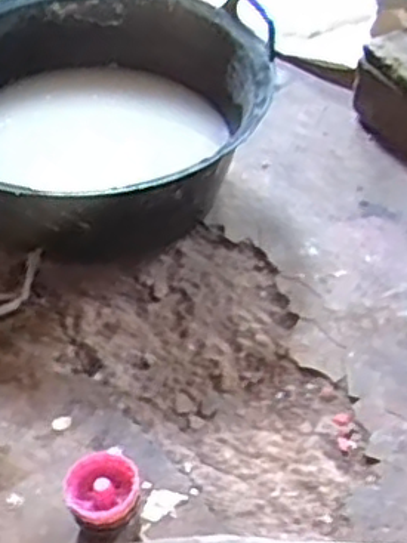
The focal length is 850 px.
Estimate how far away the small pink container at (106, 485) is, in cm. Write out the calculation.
Endpoints: (101, 450), (101, 531)
Actual size: about 7.3 cm
Apparent size = 531 - 450 = 81 px
Depth = focal length * actual size / apparent size = 850 * 7.3 / 81 = 76.6 cm
